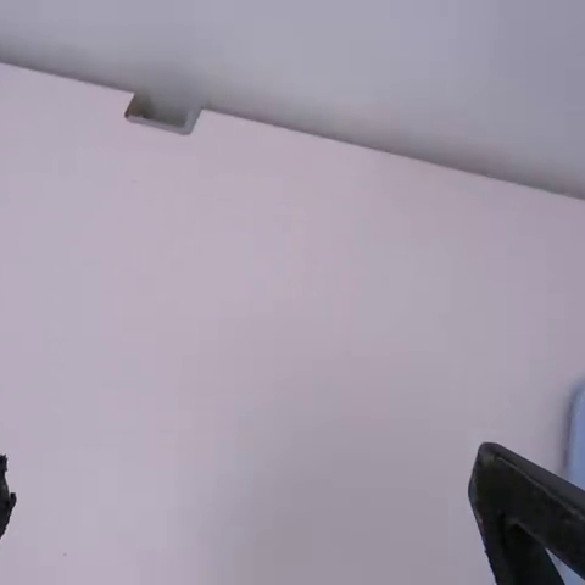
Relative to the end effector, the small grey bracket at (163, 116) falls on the left.
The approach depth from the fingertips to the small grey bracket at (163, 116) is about 394 millimetres.
